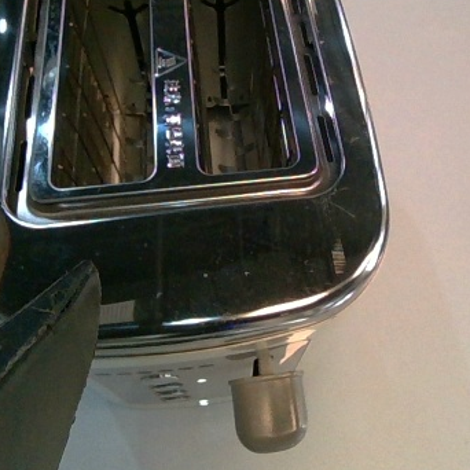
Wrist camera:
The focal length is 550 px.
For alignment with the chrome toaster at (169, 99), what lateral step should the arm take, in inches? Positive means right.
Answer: -2
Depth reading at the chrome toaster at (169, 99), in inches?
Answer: 8
